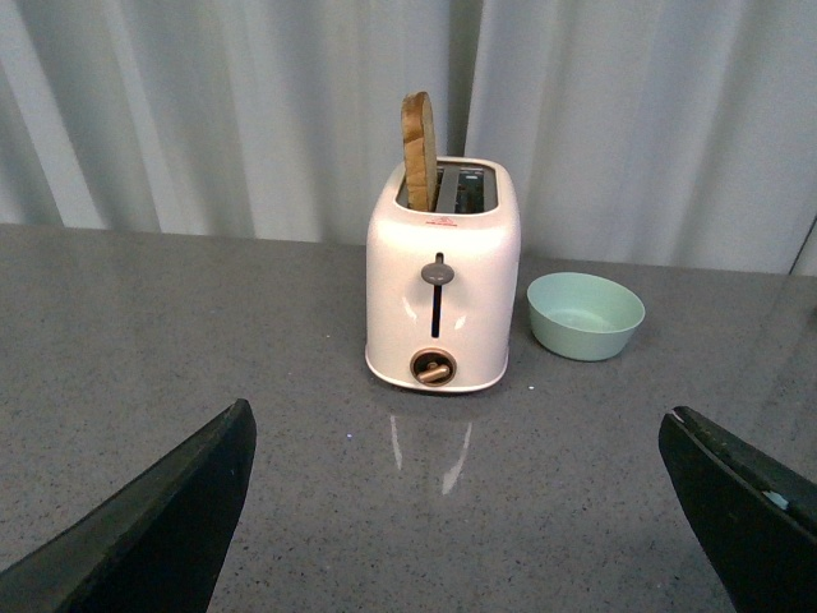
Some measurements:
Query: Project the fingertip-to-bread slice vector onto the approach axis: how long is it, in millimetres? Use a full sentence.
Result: In the pointing direction, the distance still to close between the jaws and the bread slice is 353 millimetres.
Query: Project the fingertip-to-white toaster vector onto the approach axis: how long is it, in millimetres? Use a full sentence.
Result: In the pointing direction, the distance still to close between the jaws and the white toaster is 270 millimetres.
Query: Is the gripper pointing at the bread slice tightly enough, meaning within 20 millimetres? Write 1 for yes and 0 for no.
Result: 0
